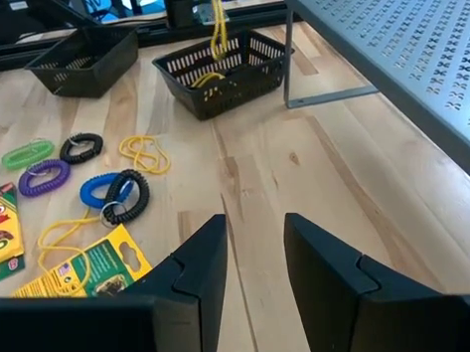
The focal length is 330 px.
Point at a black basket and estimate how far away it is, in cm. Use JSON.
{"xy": [97, 69], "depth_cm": 44.3}
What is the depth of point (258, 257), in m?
0.26
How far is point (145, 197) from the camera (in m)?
0.31
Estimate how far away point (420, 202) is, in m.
0.29
